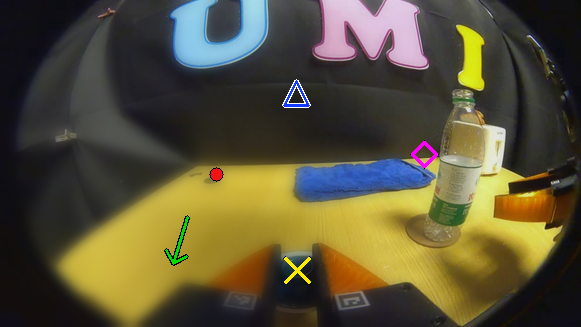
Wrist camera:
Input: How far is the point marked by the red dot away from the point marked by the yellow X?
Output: Approx. 0.509m
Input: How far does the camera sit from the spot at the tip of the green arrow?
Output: Approx. 0.185m
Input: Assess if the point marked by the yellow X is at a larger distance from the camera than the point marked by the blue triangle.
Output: No
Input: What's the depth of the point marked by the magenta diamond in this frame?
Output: Approx. 0.525m
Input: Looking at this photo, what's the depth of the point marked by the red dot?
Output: Approx. 0.559m
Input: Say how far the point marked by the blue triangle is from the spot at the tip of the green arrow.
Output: Approx. 0.492m
